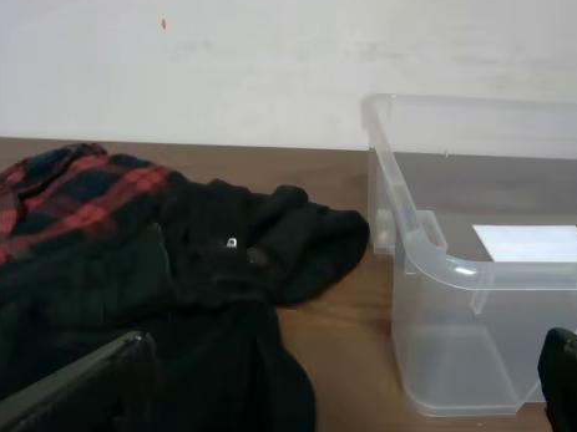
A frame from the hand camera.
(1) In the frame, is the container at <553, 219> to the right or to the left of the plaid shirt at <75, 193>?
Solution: right
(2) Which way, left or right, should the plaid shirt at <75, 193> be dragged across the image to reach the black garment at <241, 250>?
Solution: right
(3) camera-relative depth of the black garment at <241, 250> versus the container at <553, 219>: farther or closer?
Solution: closer
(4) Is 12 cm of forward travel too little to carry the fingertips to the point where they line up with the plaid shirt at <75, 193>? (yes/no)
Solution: yes
